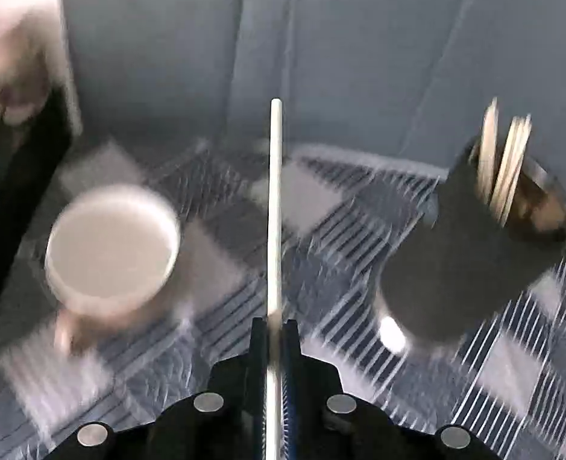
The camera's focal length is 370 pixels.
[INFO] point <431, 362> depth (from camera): 30.6 cm
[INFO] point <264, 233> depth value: 35.9 cm
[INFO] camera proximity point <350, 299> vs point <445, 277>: point <445, 277>
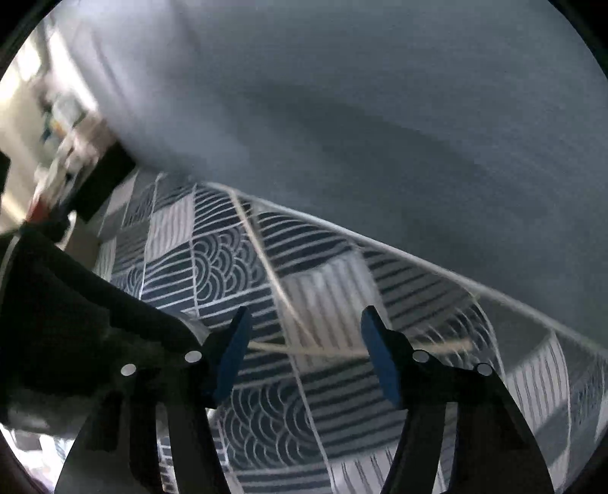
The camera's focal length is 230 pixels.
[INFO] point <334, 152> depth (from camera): 11.5 cm
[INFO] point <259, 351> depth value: 16.5 cm
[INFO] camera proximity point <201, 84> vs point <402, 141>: point <402, 141>
